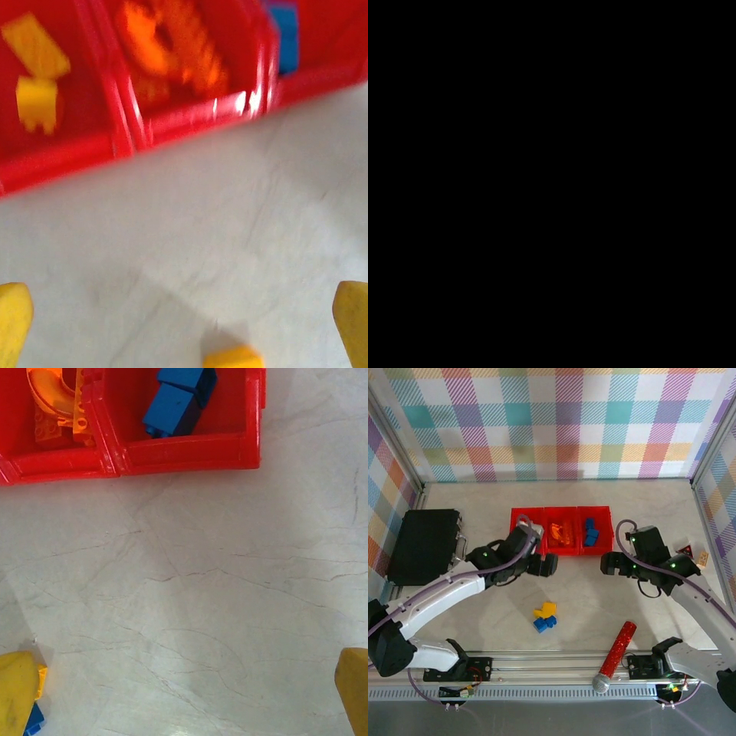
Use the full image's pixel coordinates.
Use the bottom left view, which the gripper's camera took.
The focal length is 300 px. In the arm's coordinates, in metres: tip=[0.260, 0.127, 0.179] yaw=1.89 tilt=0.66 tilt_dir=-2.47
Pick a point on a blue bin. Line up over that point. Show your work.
Blue bin: pixel (178, 399)
Spot straight below the gripper: (238, 624)
Offset right in the picture ≈ -0.037 m
Offset up in the picture ≈ 0.186 m
Picture right, in the arm's axes = (cos(yaw), sin(yaw)) = (cos(1.89), sin(1.89)) = (-0.314, 0.949)
Picture up, in the arm's axes = (-sin(yaw), cos(yaw)) = (-0.949, -0.314)
Move = offset right × picture right + offset up × picture up = -0.037 × (-0.314, 0.949) + 0.186 × (-0.949, -0.314) = (-0.165, -0.094) m
Target = tip + move = (0.260, 0.127) + (-0.165, -0.094) = (0.095, 0.033) m
Length of the move = √((-0.165)² + (-0.094)²) = 0.190 m
Already lined up (within 0.02 m)? 0.190 ≥ 0.02, so no
